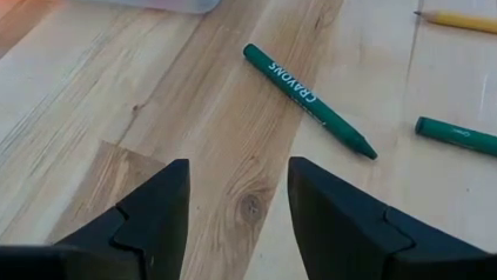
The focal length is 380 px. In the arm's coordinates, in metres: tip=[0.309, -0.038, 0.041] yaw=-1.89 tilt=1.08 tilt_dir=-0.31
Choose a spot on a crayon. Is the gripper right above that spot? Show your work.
Crayon: at (309, 100)
Where the gripper would land: (233, 248)
Error right in the picture ≈ 0.040 m
Error up in the picture ≈ 0.070 m
Picture right, in the arm's axes = (cos(yaw), sin(yaw)) = (cos(-1.89), sin(-1.89)) = (-0.314, -0.949)
Picture up, in the arm's axes = (-sin(yaw), cos(yaw)) = (0.949, -0.314)
Move = error right * picture right + error up * picture up = 0.040 * (-0.314, -0.949) + 0.070 * (0.949, -0.314) = (0.054, -0.060) m
New position = tip + move = (0.309, -0.038) + (0.054, -0.060) = (0.363, -0.098) m
Length of the move = sqrt(0.054^2 + (-0.060)^2) = 0.081 m
Lined up (within 0.02 m)? 0.081 >= 0.02, so no
